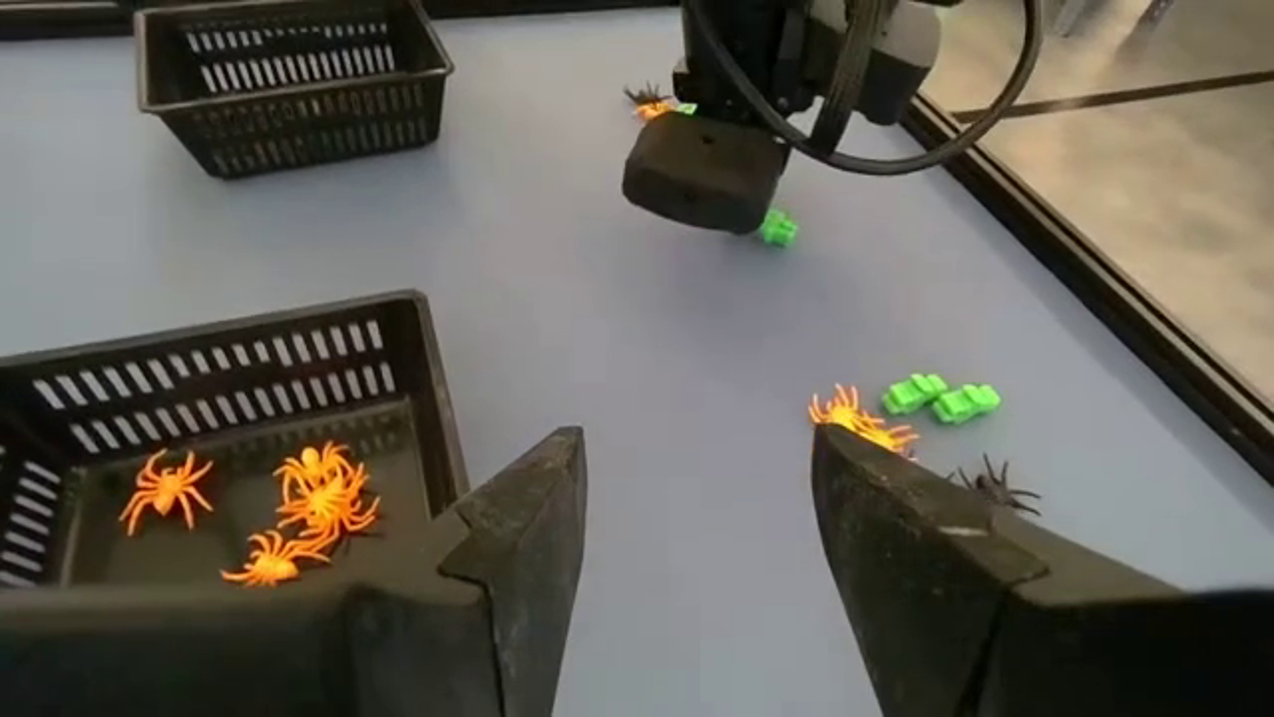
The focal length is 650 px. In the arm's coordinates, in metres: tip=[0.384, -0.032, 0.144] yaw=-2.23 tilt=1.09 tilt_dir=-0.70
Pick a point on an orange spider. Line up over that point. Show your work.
Orange spider: pixel (166, 488)
Spot straight below the gripper: (632, 699)
Offset right in the picture ≈ -0.177 m
Offset up in the picture ≈ 0.063 m
Picture right, in the arm's axes = (cos(yaw), sin(yaw)) = (cos(-2.23), sin(-2.23)) = (-0.612, -0.790)
Picture up, in the arm's axes = (-sin(yaw), cos(yaw)) = (0.790, -0.612)
Move = offset right * picture right + offset up * picture up = -0.177 * (-0.612, -0.790) + 0.063 * (0.790, -0.612) = (0.158, 0.101) m
Goal = tip + move = (0.384, -0.032) + (0.158, 0.101) = (0.542, 0.069) m
Distance to move = sqrt(0.158^2 + 0.101^2) = 0.188 m
Lined up to begin with (within 0.02 m)? 0.188 >= 0.02, so no
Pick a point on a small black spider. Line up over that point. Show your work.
Small black spider: pixel (647, 96)
Spot straight below the gripper: (632, 699)
Offset right in the picture ≈ 0.008 m
Offset up in the picture ≈ 0.385 m
Picture right, in the arm's axes = (cos(yaw), sin(yaw)) = (cos(-2.23), sin(-2.23)) = (-0.612, -0.790)
Picture up, in the arm's axes = (-sin(yaw), cos(yaw)) = (0.790, -0.612)
Move = offset right * picture right + offset up * picture up = 0.008 * (-0.612, -0.790) + 0.385 * (0.790, -0.612) = (0.299, -0.242) m
Goal = tip + move = (0.384, -0.032) + (0.299, -0.242) = (0.683, -0.274) m
Distance to move = sqrt(0.299^2 + (-0.242)^2) = 0.385 m
Lined up to begin with (within 0.02 m)? 0.385 >= 0.02, so no
